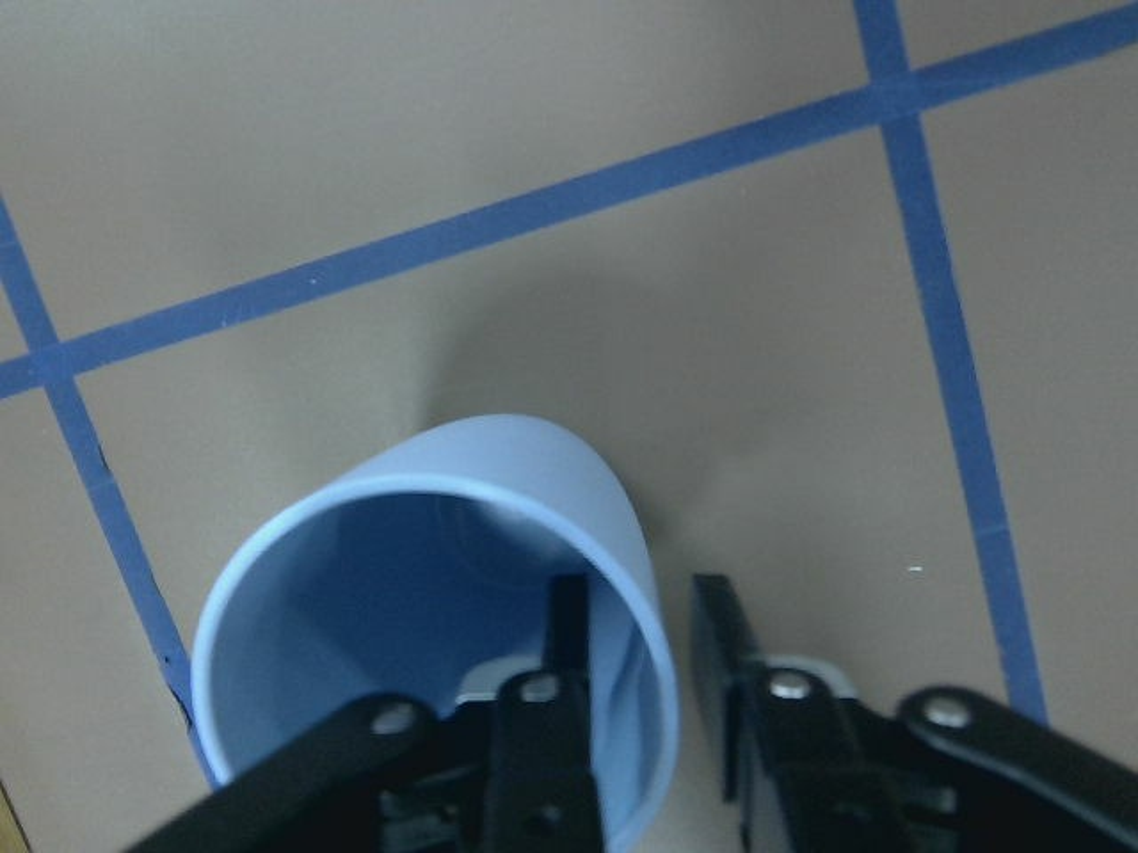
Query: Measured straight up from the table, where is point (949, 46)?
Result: Approximately 0.000 m.
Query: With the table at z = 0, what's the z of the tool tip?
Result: Approximately 0.076 m.
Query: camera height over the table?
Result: Approximately 0.224 m.
